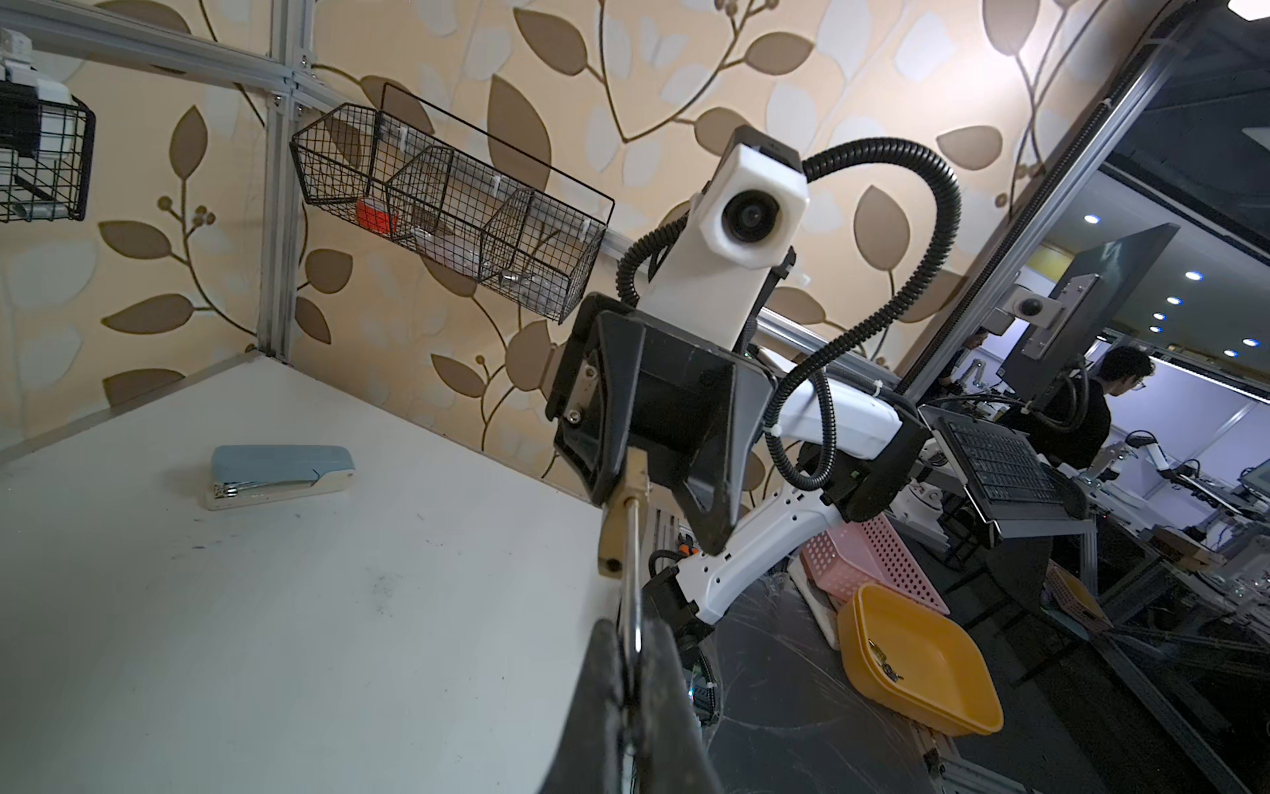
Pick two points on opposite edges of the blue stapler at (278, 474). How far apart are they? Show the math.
Actual size ≈ 6.9 cm
Endpoints: (275, 444), (281, 500)
Size in pixels = √((281 - 275)² + (500 - 444)²) = 56 px
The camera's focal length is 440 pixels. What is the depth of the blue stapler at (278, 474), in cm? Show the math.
Depth = focal length × actual size / size in pixels = 440 × 6.9 / 56 = 54.2 cm
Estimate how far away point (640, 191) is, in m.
0.654
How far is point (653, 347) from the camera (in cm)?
19.3
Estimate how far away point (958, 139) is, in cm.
58.9
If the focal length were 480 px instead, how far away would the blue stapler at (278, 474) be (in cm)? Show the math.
Depth = focal length × actual size / size in pixels = 480 × 6.9 / 56 = 59.1 cm
